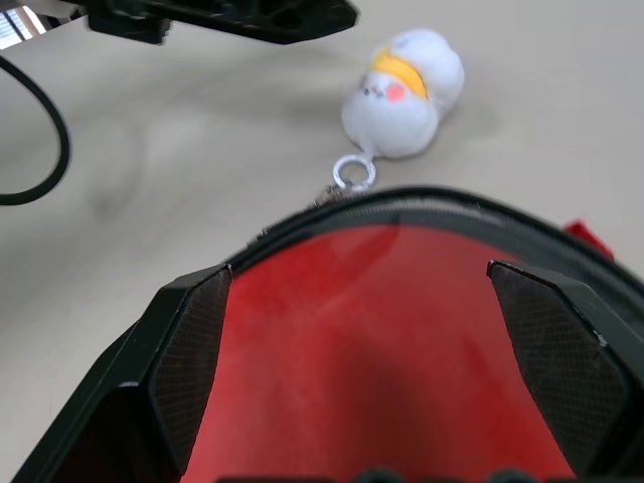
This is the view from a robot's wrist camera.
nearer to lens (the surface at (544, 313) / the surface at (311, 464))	surface at (544, 313)
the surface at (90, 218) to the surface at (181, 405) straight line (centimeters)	20.1
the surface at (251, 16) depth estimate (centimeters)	16.1
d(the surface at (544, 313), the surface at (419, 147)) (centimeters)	15.0
